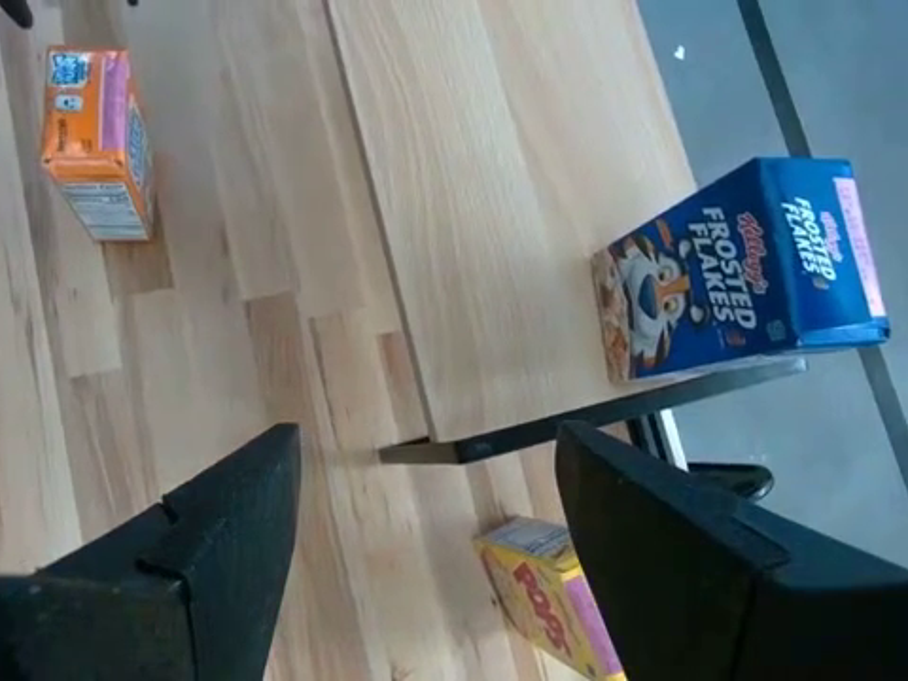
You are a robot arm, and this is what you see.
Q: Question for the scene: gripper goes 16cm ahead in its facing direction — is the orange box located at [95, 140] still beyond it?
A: Yes
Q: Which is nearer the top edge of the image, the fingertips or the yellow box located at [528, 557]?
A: The fingertips
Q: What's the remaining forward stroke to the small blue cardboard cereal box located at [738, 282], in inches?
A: 5.4in
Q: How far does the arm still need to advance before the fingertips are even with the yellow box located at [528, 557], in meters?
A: 0.200m
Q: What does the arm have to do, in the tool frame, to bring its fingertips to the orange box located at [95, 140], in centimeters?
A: Left by 16.0cm, up by 4.1cm, forward by 24.2cm
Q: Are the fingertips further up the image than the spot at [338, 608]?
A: Yes
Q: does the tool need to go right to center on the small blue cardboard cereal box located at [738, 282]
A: Yes
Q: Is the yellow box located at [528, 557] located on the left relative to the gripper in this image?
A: No
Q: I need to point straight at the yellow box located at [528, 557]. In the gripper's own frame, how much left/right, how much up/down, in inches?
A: Right by 3.1in, down by 7.6in
